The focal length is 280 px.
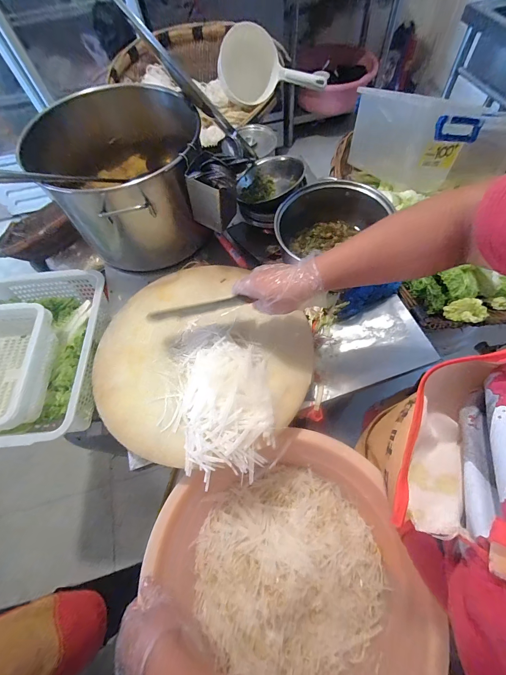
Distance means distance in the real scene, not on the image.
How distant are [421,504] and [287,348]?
0.363 meters

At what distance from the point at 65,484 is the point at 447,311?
1754 millimetres

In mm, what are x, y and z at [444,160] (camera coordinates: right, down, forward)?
(453, -413, 671)

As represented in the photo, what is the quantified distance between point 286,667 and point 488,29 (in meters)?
2.082

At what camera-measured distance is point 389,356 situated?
21.12 inches

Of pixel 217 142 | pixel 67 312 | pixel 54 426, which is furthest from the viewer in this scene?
pixel 217 142

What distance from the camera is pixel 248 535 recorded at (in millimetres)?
511

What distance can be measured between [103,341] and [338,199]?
581 mm

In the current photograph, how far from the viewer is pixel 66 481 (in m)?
1.409

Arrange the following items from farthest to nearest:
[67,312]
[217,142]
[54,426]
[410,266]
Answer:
[217,142]
[67,312]
[54,426]
[410,266]

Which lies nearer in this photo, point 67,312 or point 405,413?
point 405,413

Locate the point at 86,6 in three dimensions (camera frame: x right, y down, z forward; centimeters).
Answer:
(-67.5, -135.2, 128.0)

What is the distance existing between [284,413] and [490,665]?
0.347 meters

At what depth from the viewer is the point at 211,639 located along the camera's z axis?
1.416 feet

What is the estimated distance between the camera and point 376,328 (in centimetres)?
56.1

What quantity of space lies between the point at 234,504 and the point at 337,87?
7.312 ft

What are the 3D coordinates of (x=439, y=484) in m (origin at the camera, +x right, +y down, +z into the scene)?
(0.152, 0.119, 0.217)

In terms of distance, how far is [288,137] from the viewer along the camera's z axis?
84.72 inches

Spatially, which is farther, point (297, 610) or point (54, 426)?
point (54, 426)

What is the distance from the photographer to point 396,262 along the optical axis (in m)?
0.339

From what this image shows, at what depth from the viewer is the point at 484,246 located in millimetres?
271

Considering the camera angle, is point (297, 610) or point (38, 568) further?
point (38, 568)

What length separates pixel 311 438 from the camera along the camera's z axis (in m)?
0.495
